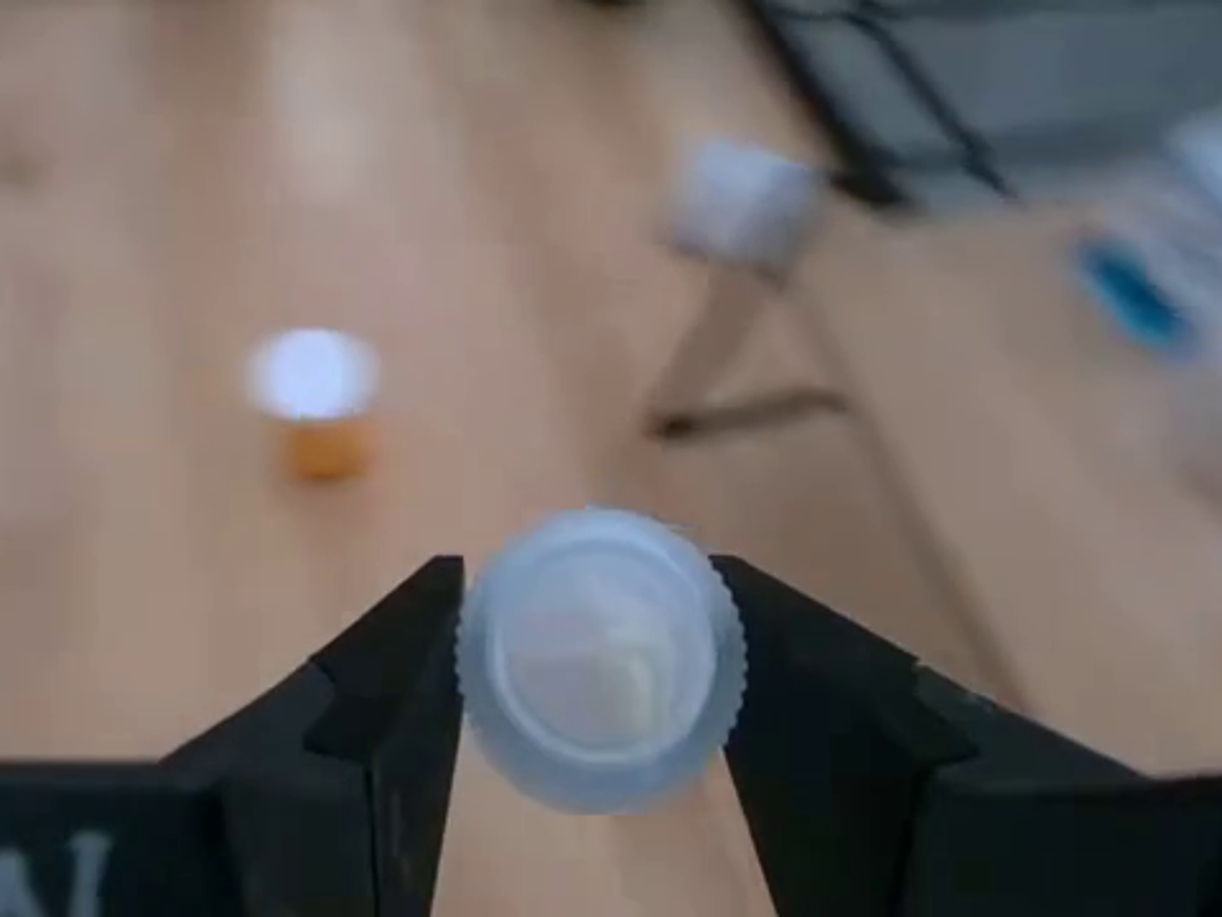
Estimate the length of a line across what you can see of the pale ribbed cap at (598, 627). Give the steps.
Physical size ≈ 3.4 cm
Edges: (588, 508), (615, 810)
Size in pixels = √((615 - 588)² + (810 - 508)²) = 303 px
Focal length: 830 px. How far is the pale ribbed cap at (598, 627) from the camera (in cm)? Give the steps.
Distance = focal length × physical size / size in pixels = 830 × 3.4 / 303 = 9.3 cm
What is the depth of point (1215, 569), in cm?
25.8
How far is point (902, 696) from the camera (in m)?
0.069
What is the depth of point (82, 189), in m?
0.458
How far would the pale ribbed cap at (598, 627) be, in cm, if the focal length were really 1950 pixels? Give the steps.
Distance = focal length × physical size / size in pixels = 1950 × 3.4 / 303 = 21.9 cm
